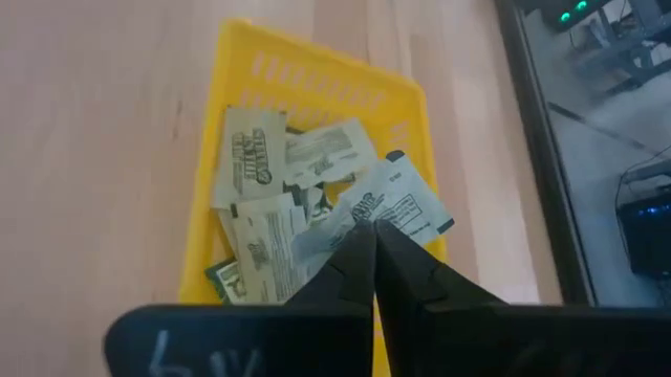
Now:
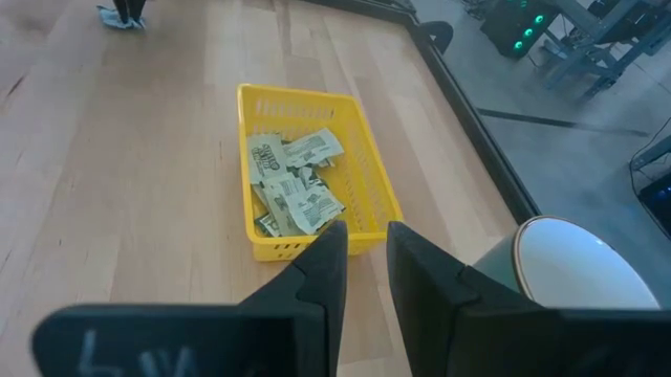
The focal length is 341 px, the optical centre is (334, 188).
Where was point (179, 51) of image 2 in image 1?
out of view
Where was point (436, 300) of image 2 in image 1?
on the gripper
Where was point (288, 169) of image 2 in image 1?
[286, 188]
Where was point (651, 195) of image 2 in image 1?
[630, 213]
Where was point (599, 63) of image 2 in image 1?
[635, 60]
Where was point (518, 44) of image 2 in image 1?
[565, 16]
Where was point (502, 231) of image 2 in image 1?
hidden
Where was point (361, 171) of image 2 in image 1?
hidden
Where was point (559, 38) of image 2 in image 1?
[610, 21]
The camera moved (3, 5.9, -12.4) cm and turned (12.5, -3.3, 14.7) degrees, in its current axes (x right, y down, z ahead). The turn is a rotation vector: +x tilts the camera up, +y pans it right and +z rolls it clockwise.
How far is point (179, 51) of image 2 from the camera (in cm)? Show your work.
In image 1: out of view, so can't triangulate
Estimated depth: about 37.6 cm
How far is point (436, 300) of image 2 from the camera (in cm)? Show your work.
In image 1: it moves with the camera, so can't triangulate
Estimated depth: about 7.1 cm
